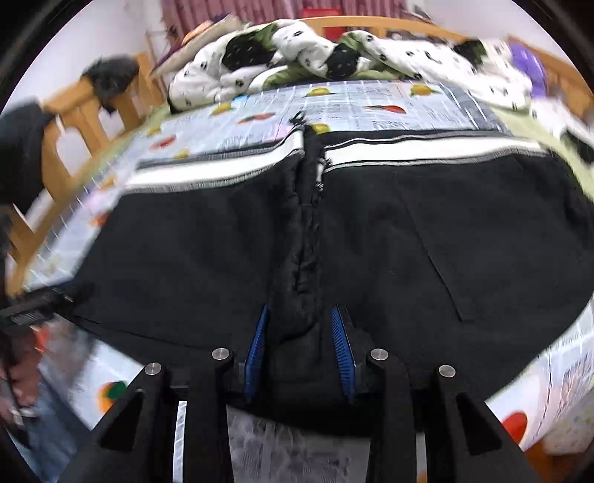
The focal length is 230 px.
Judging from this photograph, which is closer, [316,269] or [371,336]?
[371,336]

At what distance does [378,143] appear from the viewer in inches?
8.65

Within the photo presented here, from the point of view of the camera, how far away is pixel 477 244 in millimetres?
139

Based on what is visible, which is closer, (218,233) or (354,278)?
(354,278)

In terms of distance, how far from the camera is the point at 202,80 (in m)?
0.521

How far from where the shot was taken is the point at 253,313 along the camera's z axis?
0.441ft

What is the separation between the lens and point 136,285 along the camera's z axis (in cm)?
15.0

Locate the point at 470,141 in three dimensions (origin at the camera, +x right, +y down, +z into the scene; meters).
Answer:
(0.202, -0.134, 0.194)

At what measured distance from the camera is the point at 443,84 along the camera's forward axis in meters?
0.372

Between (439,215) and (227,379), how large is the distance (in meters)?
0.182

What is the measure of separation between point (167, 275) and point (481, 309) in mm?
226

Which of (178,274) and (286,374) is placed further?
(178,274)

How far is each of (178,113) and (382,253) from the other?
0.887m

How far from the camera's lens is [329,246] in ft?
0.510

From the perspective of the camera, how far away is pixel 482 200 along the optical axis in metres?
0.157

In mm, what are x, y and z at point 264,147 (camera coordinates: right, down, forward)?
(-41, -119, 236)

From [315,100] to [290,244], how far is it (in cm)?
39.8

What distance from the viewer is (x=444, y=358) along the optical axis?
0.100m

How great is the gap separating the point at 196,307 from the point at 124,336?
6.8 cm

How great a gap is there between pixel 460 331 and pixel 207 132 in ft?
1.645

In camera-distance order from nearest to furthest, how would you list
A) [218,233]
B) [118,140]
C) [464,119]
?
[218,233]
[464,119]
[118,140]

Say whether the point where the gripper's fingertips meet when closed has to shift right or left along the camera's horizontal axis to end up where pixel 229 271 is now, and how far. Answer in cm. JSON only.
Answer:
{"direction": "left", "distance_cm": 5.1}

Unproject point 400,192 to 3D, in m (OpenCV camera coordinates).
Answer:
(0.084, -0.052, 0.178)

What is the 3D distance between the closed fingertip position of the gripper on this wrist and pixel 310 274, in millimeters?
28

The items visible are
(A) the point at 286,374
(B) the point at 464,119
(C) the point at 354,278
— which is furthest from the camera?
(B) the point at 464,119

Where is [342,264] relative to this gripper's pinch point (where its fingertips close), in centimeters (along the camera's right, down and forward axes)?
(2.6, -2.9, 1.8)

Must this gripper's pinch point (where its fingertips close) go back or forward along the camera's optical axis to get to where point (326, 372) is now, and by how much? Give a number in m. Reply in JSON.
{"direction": "back", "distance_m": 0.026}
